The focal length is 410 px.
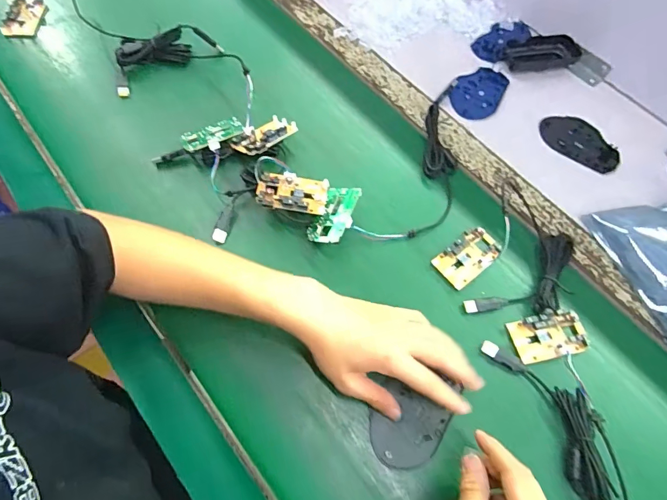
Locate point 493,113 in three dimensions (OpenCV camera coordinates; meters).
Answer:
(0.230, -0.196, 0.587)

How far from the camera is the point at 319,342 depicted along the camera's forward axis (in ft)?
1.192

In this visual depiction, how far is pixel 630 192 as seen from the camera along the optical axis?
0.535m

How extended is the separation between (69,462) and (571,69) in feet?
2.553

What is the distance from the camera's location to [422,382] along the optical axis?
1.198ft

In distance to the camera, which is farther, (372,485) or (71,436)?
(372,485)

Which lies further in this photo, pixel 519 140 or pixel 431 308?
pixel 519 140

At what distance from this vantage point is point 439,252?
478 mm

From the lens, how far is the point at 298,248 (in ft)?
1.564

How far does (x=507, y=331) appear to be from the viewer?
445mm

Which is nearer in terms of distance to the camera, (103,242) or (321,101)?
(103,242)

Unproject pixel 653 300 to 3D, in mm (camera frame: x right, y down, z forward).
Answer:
(359, 57, 460)

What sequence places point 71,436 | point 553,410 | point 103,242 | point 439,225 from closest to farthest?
point 71,436, point 103,242, point 553,410, point 439,225

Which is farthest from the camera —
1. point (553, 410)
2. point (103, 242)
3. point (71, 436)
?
point (553, 410)

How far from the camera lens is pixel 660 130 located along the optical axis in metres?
0.594

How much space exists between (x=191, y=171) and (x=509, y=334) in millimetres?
423

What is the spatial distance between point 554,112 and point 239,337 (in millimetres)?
535

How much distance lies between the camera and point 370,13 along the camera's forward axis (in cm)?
65.3

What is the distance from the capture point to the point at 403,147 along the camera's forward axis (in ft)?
1.792

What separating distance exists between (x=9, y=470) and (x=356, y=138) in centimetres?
47.5

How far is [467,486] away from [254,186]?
1.202 feet

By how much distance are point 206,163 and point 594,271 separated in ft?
1.593

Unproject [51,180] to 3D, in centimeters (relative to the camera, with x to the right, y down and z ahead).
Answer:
(-35.6, -8.8, 51.7)
